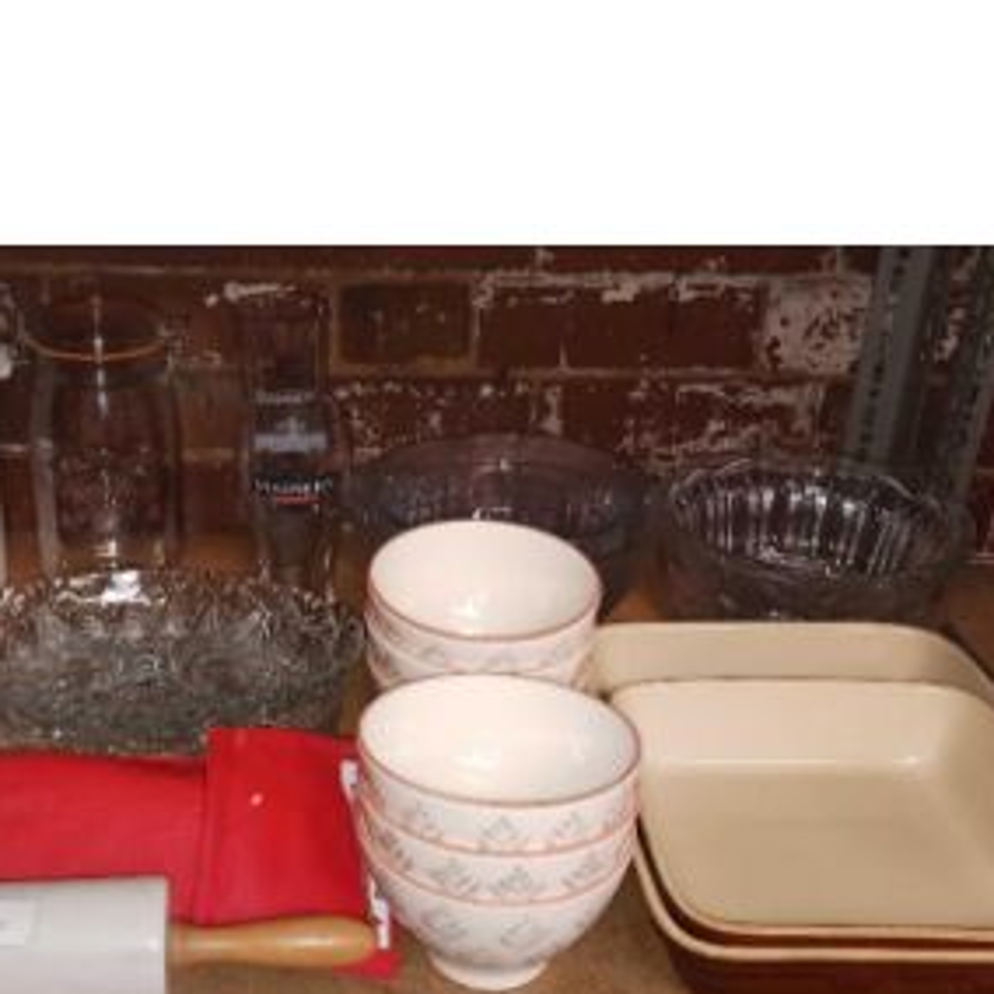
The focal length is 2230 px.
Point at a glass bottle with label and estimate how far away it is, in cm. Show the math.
Location: (292, 442)
Opposite edges: (281, 299), (302, 586)
Span in pixels = sqrt((302 - 281)**2 + (586 - 299)**2) = 288 px
Real span ~ 18.7 cm
Depth = focal length * real span / span in pixels = 2230 * 18.7 / 288 = 144.8 cm
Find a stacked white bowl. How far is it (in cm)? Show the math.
Location: (495, 817)
Opposite edges: (477, 677), (516, 985)
Span in pixels = sqrt((516 - 477)**2 + (985 - 677)**2) = 310 px
Real span ~ 15.2 cm
Depth = focal length * real span / span in pixels = 2230 * 15.2 / 310 = 109.3 cm
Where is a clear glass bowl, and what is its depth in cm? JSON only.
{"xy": [141, 659], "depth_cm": 138.4}
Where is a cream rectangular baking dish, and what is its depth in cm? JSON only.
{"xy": [869, 960], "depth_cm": 109.3}
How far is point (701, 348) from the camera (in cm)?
150.2
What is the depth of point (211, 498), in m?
1.576
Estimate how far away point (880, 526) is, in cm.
148.0
